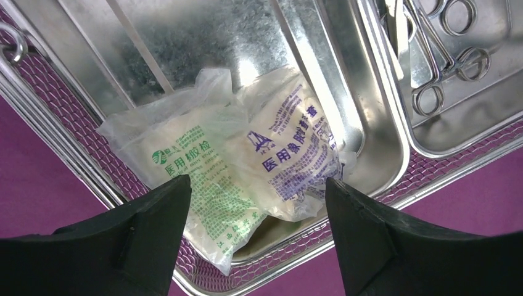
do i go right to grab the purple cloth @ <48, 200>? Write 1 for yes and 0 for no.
0
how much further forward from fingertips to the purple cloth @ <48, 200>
About 1.7 cm along the axis.
